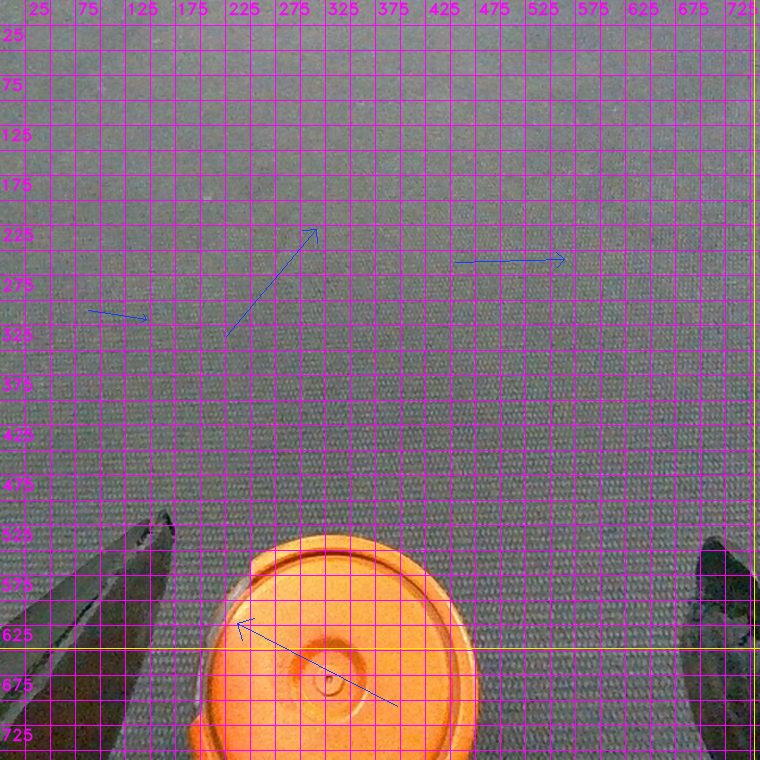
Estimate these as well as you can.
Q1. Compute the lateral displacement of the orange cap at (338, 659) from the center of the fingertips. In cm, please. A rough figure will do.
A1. left: 1 cm

